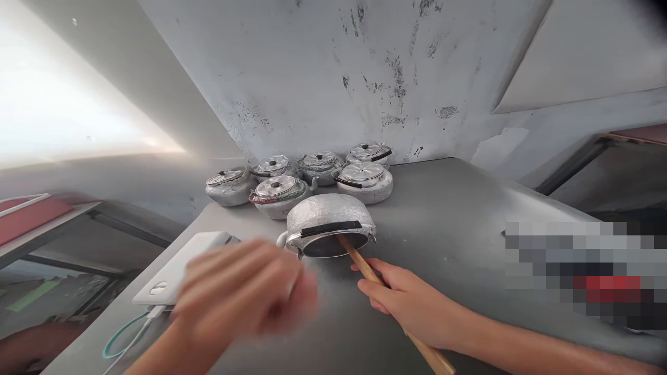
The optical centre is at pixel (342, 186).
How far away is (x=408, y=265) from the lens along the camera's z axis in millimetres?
282

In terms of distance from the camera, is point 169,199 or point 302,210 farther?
point 169,199

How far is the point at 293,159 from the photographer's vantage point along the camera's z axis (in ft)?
2.004

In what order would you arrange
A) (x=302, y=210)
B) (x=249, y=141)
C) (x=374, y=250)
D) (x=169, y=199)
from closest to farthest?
(x=302, y=210) → (x=374, y=250) → (x=249, y=141) → (x=169, y=199)

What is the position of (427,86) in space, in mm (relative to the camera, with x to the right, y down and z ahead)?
(233, -365, 453)

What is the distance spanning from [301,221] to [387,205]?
0.787ft

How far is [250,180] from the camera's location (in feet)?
1.682

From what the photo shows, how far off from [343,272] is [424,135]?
596mm

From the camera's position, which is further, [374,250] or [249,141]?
[249,141]

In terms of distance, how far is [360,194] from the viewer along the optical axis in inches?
15.12

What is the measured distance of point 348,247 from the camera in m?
0.281

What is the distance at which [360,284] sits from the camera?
0.220m

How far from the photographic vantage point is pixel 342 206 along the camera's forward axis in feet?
0.826

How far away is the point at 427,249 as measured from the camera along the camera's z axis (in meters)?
0.303

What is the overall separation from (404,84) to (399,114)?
9.4cm

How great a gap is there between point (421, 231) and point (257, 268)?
31.6cm

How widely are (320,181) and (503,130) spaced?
2.244 feet

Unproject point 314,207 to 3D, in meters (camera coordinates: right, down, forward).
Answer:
(-0.043, 0.043, 0.249)

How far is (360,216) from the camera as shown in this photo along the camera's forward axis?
25.1cm

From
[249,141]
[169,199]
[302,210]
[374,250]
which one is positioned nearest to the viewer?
[302,210]

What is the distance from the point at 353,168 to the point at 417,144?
341 millimetres

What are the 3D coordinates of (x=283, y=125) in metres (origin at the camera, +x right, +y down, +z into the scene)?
(-0.185, -0.251, 0.509)

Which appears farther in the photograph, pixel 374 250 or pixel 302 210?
pixel 374 250
